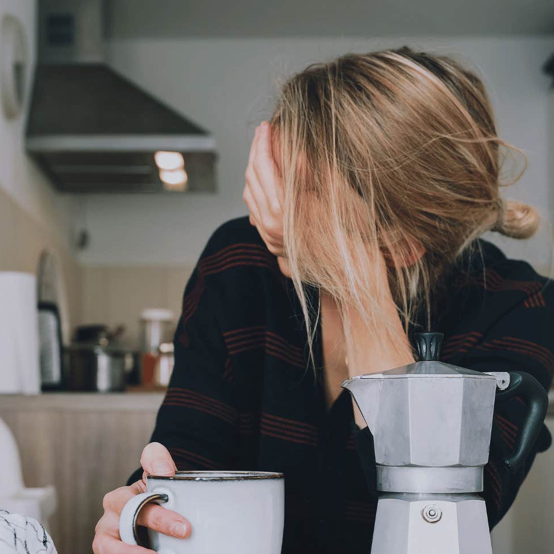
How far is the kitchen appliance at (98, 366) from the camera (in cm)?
222.1
